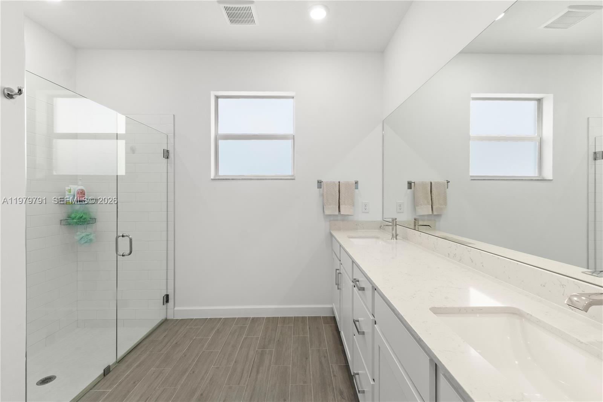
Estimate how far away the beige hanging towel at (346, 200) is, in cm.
264.5
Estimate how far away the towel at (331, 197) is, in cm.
264.2
